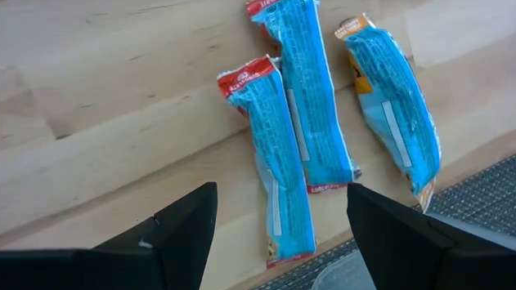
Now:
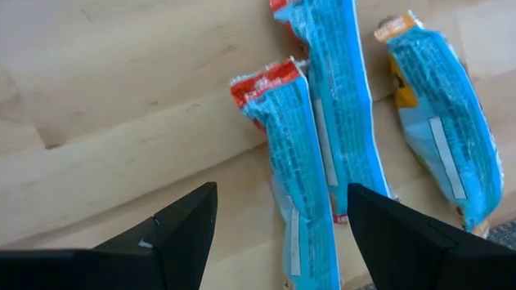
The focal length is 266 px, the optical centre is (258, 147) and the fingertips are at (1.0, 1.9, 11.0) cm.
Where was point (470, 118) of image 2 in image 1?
[412, 101]
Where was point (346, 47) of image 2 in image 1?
[311, 45]
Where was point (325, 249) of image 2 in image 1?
[301, 213]
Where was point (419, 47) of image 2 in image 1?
[371, 44]
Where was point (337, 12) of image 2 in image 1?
[303, 16]
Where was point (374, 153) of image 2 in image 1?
[338, 132]
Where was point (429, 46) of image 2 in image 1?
[378, 43]
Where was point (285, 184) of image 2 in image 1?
[266, 159]
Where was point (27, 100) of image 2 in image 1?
[37, 96]
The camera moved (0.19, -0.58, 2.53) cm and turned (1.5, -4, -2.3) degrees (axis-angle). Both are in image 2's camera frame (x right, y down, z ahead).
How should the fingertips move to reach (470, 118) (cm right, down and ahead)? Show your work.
Same point in image 1: (412, 101)
Lens distortion: small
With the camera's turn undone = (412, 101) rotated by (-1.5, 4, 2.3) degrees = (439, 113)
Parallax in x = 439 - 470 = -31 px
Pixels from centre = 439 - 258 = 181 px
Depth = (focal length * move right - pixels from centre * move ahead) / parallax = (266 * 0.19 - 181 * 2.53) / (-31) = (50.54 - 457.93) / (-31) = -407.39 / (-31) = 13.1 cm
Right of the camera ≈ 10.6 cm
Down from the camera ≈ -1.5 cm
From the fingertips = (right, down, depth) - fingertips = (10.6, -1.5, 13.1) - (1.0, 1.9, 11.0) = (9.6, -3.4, 2.1) cm
Between the fingers? no
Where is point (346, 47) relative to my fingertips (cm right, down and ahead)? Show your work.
Same point in image 1: (311, 45)
Lens distortion: small
With the camera's turn undone = (311, 45) rotated by (-1.5, 4, 2.3) degrees = (334, 54)
Parallax in x = 334 - 346 = -12 px
Pixels from centre = 334 - 258 = 76 px
Depth = (focal length * move right - pixels from centre * move ahead) / parallax = (266 * 0.19 - 76 * 2.53) / (-12) = (50.54 - 192.28) / (-12) = -141.74 / (-12) = 11.8 cm
Right of the camera = (x - centre x) * depth / focal length = (346 - 258) * 11.8 / 266 = 3.9 cm
Down from the camera = (y - centre y) * depth / focal length = (47 - 147) * 11.8 / 266 = -4.4 cm
From the fingertips = (right, down, depth) - fingertips = (3.9, -4.4, 11.8) - (1.0, 1.9, 11.0) = (2.9, -6.3, 0.8) cm
Between the fingers? no
